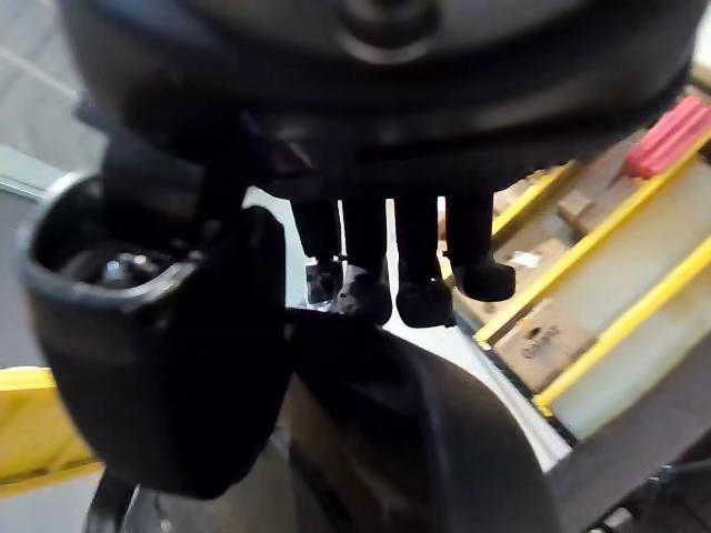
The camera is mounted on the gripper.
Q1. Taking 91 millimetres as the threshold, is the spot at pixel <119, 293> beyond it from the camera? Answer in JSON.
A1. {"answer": false}

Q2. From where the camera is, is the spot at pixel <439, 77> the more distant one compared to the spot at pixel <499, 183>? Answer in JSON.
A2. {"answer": false}

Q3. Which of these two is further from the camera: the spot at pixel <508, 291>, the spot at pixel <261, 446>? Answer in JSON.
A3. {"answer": "spot at pixel <508, 291>"}

